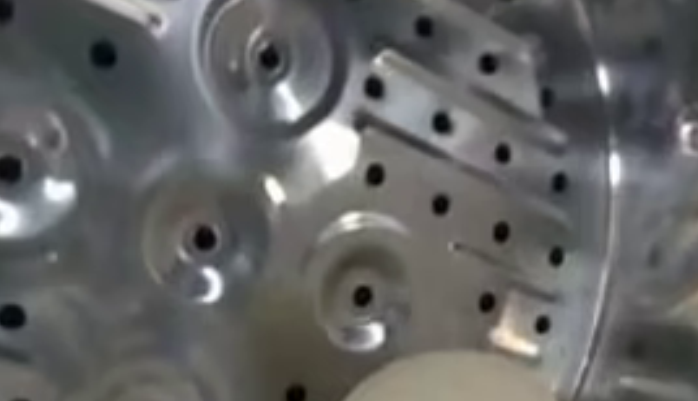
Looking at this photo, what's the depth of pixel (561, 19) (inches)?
Estimated at 10.7 inches.
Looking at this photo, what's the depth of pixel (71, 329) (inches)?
Estimated at 8.8 inches.
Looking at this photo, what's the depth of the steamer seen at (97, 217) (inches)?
Estimated at 8.9 inches.
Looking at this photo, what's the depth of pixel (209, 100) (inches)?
Estimated at 9.3 inches.
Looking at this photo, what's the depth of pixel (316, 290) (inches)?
Estimated at 9.8 inches.
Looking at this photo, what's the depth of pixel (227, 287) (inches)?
Estimated at 9.4 inches.
